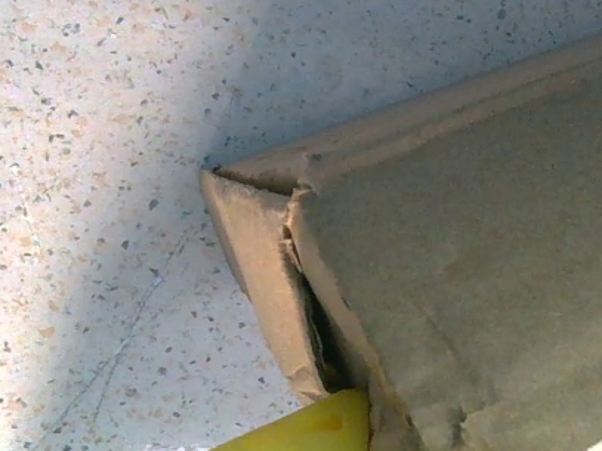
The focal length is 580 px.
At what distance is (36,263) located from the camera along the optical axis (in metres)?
0.226

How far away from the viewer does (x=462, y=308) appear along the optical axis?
68 millimetres

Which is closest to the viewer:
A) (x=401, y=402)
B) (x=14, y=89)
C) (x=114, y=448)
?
(x=401, y=402)

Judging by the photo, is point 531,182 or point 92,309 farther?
point 92,309

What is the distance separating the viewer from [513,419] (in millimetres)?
62

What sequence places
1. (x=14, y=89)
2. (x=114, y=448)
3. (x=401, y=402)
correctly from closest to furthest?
1. (x=401, y=402)
2. (x=14, y=89)
3. (x=114, y=448)

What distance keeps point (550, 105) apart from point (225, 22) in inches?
6.74

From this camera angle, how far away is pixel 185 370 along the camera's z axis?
24.4 cm

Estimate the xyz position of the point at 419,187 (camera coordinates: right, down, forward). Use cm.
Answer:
(1.6, -0.5, 7.7)

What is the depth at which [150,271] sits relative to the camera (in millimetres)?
236

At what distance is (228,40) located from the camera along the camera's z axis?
23.3 cm

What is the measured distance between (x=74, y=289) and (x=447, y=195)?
18.8cm

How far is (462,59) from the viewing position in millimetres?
258

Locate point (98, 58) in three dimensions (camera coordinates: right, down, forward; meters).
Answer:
(-0.075, -0.063, 0.223)

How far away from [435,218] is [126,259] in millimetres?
181

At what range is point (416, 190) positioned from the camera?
77mm

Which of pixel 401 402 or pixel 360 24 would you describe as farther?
pixel 360 24

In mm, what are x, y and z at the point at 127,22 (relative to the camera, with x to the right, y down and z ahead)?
(-65, -77, 224)

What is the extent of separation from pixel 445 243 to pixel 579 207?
21 mm

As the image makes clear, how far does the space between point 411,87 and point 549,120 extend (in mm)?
174

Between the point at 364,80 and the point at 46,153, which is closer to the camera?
the point at 46,153

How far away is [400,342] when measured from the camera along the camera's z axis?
6.5 cm

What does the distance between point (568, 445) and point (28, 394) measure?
218 millimetres
